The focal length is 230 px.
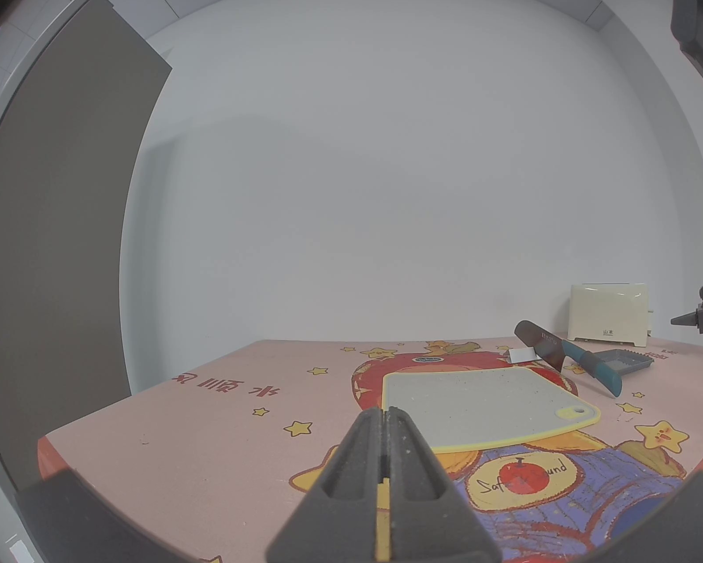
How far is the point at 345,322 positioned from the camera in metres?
0.628

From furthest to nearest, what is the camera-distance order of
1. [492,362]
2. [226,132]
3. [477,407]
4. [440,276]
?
[226,132]
[440,276]
[492,362]
[477,407]

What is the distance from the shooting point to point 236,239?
67.8 cm

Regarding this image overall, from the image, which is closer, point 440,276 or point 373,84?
point 440,276

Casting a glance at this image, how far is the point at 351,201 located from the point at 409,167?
0.203m

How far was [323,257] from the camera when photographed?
64.4 cm

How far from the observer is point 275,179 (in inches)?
26.48

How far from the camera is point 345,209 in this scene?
64.3 cm

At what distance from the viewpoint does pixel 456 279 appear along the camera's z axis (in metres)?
0.599

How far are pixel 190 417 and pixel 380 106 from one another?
0.892 m

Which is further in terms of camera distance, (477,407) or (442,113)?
(442,113)

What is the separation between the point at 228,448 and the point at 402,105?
914 mm

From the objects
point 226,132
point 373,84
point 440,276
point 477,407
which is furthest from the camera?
point 226,132

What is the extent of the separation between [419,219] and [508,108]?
585mm

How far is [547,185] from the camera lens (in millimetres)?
574

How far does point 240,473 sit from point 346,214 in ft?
2.006

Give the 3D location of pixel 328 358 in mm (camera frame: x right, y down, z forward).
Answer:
(-50, 161, 467)

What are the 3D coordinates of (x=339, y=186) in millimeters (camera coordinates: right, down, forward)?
(-38, -277, 648)

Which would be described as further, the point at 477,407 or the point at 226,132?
the point at 226,132

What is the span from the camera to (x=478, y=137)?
1.982 feet

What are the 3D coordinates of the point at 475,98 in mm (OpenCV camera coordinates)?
(415, -657, 611)

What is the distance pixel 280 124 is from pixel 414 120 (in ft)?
1.448

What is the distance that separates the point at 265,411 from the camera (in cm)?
24.7
